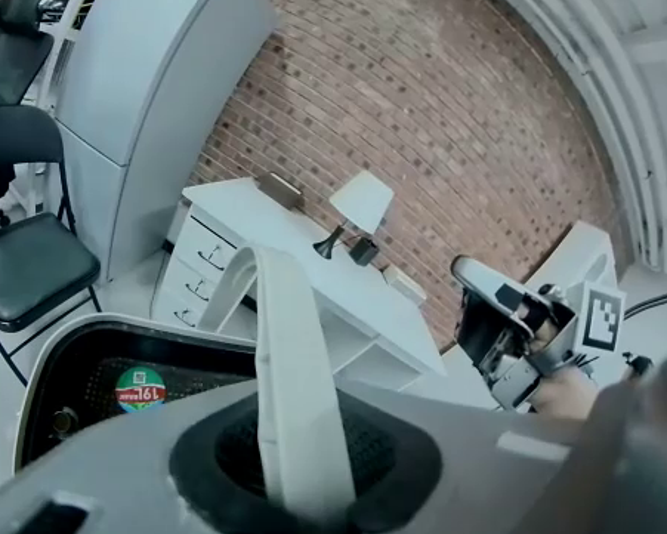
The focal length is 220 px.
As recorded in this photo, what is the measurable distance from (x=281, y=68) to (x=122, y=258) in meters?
1.267

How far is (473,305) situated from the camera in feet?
0.810

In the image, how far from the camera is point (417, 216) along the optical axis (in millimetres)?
1225

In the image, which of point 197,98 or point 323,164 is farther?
point 323,164

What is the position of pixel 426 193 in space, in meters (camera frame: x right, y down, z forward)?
(0.513, -0.397, 1.166)

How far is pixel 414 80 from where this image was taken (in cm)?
91.0

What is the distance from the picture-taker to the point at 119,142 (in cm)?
47.6

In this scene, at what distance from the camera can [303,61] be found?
2.837ft

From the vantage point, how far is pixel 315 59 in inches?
33.99

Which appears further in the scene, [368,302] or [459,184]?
[459,184]

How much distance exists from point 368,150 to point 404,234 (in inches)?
19.81

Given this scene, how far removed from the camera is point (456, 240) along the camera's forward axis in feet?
4.213

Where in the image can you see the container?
(96, 389)

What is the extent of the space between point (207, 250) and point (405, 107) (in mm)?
1135

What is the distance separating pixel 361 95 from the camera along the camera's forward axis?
950 mm

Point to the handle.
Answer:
(286, 367)

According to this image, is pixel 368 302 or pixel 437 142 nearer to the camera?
pixel 368 302

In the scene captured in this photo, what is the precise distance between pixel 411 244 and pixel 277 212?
79.4cm

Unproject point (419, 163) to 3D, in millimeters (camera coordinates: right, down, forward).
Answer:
(460, -536, 1098)
